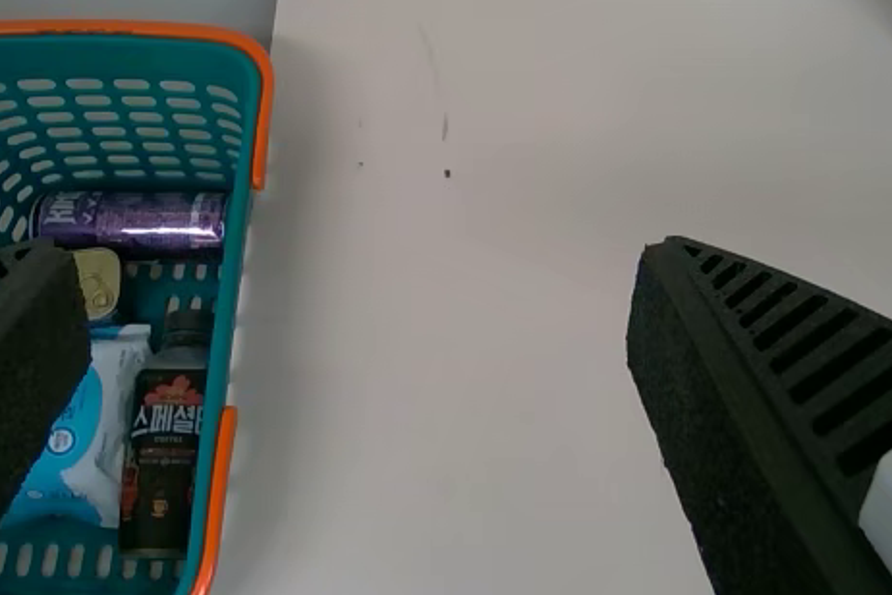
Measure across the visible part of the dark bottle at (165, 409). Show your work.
True size ≈ 16.7 cm
Edge pixels: (149, 559), (177, 310)
Size in the image = √((177 − 149)² + (559 − 310)²) = 251 px
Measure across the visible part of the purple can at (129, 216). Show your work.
True size ≈ 4.5 cm
Edge pixels: (129, 192), (129, 250)
Size in the image = 250 − 192 = 58 px
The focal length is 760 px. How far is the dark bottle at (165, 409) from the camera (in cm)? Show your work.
Distance from the camera = focal length × true size ÷ size in the image = 760 × 16.7 ÷ 251 = 50.6 cm
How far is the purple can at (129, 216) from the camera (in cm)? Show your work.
Distance from the camera = focal length × true size ÷ size in the image = 760 × 4.5 ÷ 58 = 59.0 cm
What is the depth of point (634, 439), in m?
0.43
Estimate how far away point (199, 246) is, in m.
0.58
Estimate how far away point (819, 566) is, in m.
0.06
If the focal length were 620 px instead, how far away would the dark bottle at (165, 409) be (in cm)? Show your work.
Distance from the camera = focal length × true size ÷ size in the image = 620 × 16.7 ÷ 251 = 41.3 cm
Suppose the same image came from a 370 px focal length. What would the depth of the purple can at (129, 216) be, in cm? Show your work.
Distance from the camera = focal length × true size ÷ size in the image = 370 × 4.5 ÷ 58 = 28.7 cm
